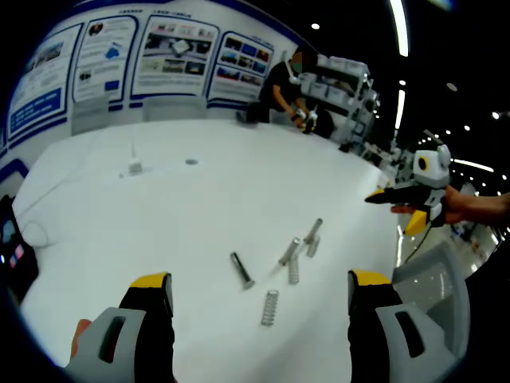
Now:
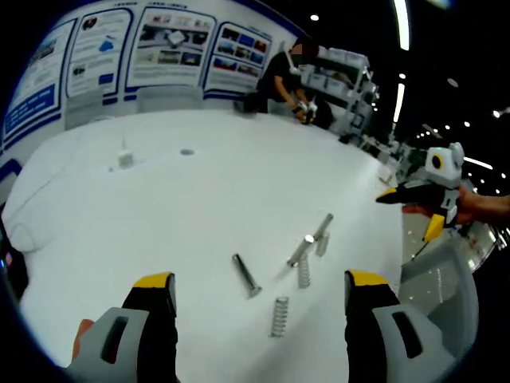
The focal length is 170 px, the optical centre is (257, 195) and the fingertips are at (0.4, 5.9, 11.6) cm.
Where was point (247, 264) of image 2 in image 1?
[244, 261]
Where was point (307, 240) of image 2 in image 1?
[296, 242]
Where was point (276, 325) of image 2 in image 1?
[266, 315]
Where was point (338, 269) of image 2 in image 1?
[328, 269]
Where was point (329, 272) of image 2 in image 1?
[319, 271]
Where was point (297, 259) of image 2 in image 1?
[288, 259]
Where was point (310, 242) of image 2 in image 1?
[298, 243]
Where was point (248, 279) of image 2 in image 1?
[243, 274]
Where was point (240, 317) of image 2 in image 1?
[235, 307]
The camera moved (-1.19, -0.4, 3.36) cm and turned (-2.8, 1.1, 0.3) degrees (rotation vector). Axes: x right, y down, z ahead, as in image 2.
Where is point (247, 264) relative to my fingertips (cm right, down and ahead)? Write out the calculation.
Match in image 1: (244, 261)
Lens distortion: small
Without the rotation = (244, 261) rotated by (2.8, -1.1, -0.3) degrees = (241, 252)
Parallax in y = 252 - 264 = -12 px
Pixels from centre = 252 - 195 = 57 px
Depth = (focal length * move down - pixels from centre * move ahead) / parallax = (170 * (-0.4) - 57 * 3.36) / (-12) = (-68 - 191.52) / (-12) = -259.52 / (-12) = 21.6 cm
Right of the camera ~ -1.3 cm
Down from the camera ~ 9.4 cm
Offset = (right, down, depth) - fingertips = (-1.3, 9.4, 21.6) - (0.4, 5.9, 11.6) = (-1.7, 3.5, 10.0) cm
Between the fingers? no
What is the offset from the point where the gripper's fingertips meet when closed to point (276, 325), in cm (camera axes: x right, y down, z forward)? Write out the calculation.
Match in image 1: (266, 315)
Lens distortion: too large to triangulate
Estimated depth ~ 15.1 cm
Right of the camera ~ 2.1 cm
Down from the camera ~ 15.0 cm
Offset = (right, down, depth) - fingertips = (2.1, 15.0, 15.1) - (0.4, 5.9, 11.6) = (1.7, 9.1, 3.5) cm
Between the fingers? no
